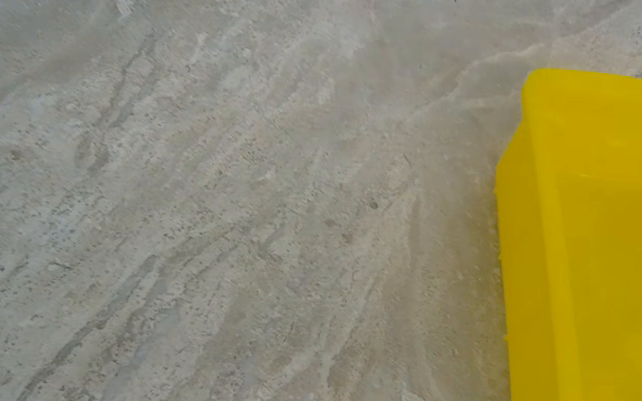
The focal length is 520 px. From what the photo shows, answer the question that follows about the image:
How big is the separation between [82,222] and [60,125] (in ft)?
0.203

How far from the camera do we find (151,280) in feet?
0.951

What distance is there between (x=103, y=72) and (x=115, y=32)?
30 millimetres

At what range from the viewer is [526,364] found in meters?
0.236

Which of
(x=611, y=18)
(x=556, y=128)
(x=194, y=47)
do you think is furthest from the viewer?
(x=611, y=18)

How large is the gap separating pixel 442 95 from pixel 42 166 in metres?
0.243

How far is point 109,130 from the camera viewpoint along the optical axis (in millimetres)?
332

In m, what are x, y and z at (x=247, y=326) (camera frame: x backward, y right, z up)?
(-0.278, -0.036, -0.064)

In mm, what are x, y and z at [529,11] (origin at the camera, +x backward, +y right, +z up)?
(-400, 165, 136)

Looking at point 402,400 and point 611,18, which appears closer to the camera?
point 402,400

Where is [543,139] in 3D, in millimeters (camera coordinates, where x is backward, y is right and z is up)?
(-249, 112, 28)

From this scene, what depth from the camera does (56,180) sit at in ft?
1.034

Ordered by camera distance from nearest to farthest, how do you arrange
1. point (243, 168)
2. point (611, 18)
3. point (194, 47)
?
point (243, 168) → point (194, 47) → point (611, 18)

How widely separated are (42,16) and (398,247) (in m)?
0.258

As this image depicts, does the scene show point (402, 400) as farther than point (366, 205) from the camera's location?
No

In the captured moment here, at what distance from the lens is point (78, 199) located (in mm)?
310

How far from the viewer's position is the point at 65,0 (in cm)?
37.6

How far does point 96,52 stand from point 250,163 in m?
0.117

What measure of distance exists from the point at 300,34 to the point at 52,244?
0.195m

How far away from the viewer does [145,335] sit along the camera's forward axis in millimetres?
276

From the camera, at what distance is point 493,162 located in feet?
1.091

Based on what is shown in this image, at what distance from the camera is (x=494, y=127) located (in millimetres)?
346

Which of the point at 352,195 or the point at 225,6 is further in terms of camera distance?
the point at 225,6
